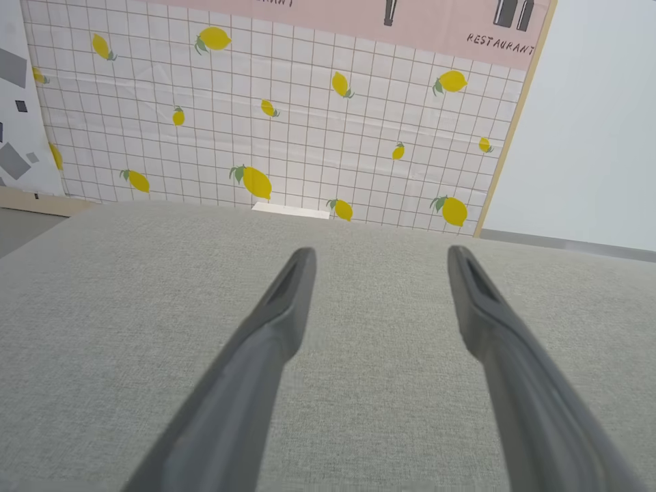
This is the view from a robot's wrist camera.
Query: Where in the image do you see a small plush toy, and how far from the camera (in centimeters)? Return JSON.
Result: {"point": null, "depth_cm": null}
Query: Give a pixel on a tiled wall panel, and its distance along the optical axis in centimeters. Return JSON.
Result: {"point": [273, 136], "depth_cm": 90.2}
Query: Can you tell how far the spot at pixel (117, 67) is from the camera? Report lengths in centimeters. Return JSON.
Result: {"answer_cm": 84.9}
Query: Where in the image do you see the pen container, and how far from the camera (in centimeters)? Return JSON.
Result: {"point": null, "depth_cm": null}
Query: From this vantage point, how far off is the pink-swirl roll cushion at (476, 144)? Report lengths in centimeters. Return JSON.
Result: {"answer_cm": null}
